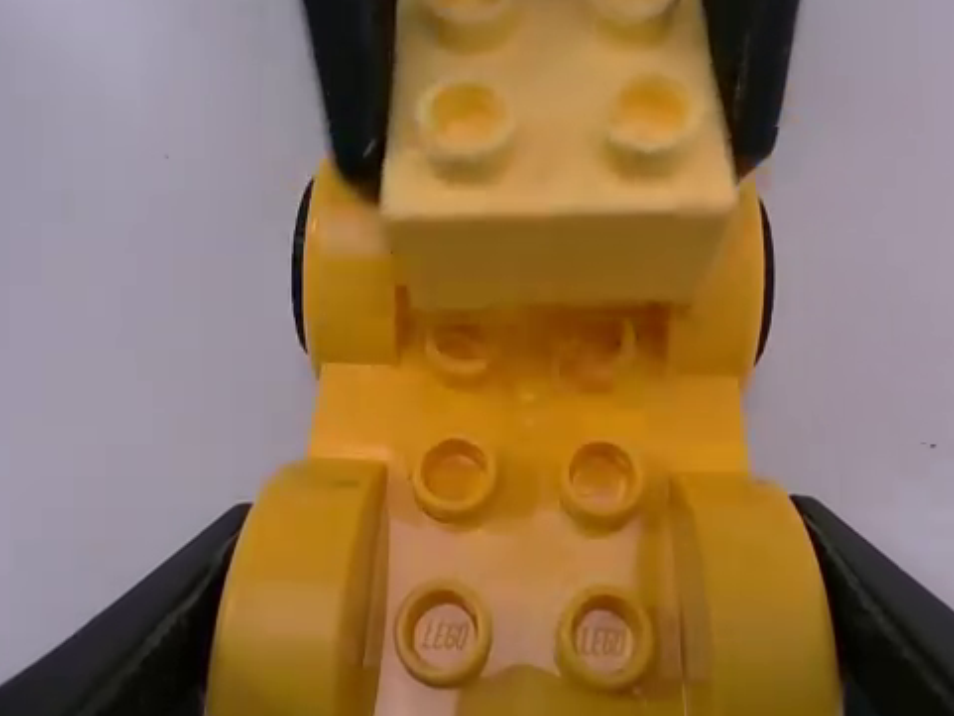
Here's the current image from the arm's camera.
jaw tips to the black wheel located at (766, 314) forward along the gripper's axis:
24 mm.
left/right shift for the black wheel located at (766, 314):
Right by 33 mm.
the black wheel located at (766, 314) vertical misalignment, end effector frame:
Up by 19 mm.
lateral and vertical end effector move to the yellow block located at (560, 169):
Right by 3 mm, up by 48 mm.
